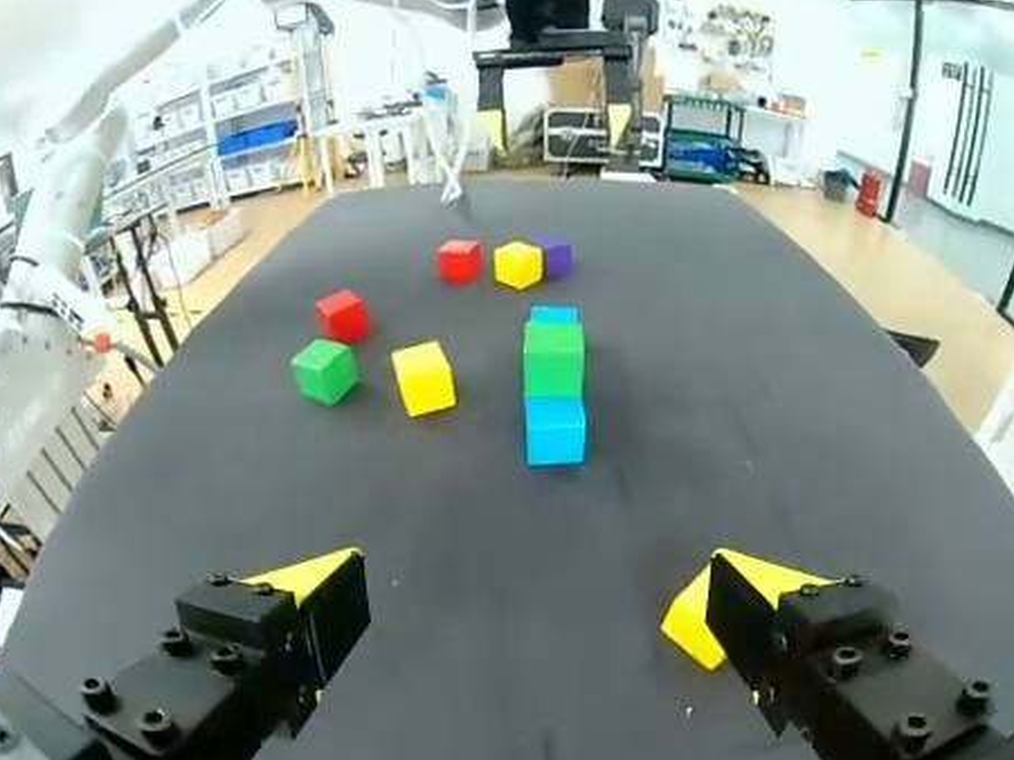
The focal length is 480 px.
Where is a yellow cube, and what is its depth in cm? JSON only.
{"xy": [421, 367], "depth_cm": 27.0}
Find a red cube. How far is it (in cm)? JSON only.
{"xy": [342, 311], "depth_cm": 33.0}
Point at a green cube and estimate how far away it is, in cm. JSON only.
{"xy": [327, 372], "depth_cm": 27.5}
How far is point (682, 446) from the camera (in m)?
0.27
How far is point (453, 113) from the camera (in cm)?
337.6
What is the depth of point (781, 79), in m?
3.70
